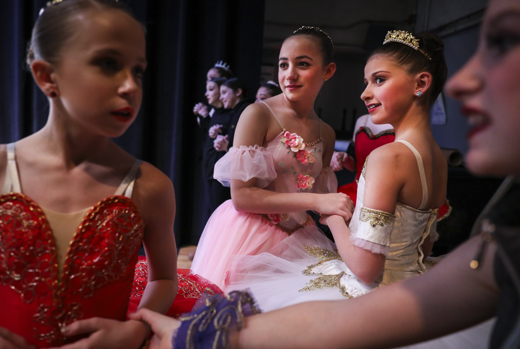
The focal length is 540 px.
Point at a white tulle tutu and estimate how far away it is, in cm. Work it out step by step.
Position in the image: (289, 275)
Endpoints: (229, 274), (376, 283)
Span in the image = √((376 − 229)² + (283 − 274)²) = 147 px
Real span ≈ 37.1 cm
Distance from the camera = focal length × real span ÷ span in the image = 540 × 37.1 ÷ 147 = 136.3 cm
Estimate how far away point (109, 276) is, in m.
1.025
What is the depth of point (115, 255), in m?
1.023
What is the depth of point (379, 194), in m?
1.183
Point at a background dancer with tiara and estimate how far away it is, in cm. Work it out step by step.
Position in the image: (380, 193)
Endpoints: (313, 299), (442, 43)
Span in the image = √((442 − 313)² + (299 − 43)²) = 287 px
Real span ≈ 67.5 cm
Distance from the camera = focal length × real span ÷ span in the image = 540 × 67.5 ÷ 287 = 127.0 cm
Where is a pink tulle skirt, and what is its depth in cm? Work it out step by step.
Position in the image: (233, 241)
Endpoints: (191, 265), (312, 222)
Span in the image = √((312 − 191)² + (265 − 222)²) = 128 px
Real span ≈ 35.7 cm
Distance from the camera = focal length × real span ÷ span in the image = 540 × 35.7 ÷ 128 = 150.6 cm
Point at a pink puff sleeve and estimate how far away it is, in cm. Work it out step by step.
Position in the image: (245, 166)
Endpoints: (215, 167), (274, 164)
Span in the image = √((274 − 215)² + (167 − 164)²) = 59 px
Real span ≈ 16.0 cm
Distance from the camera = focal length × real span ÷ span in the image = 540 × 16.0 ÷ 59 = 146.4 cm
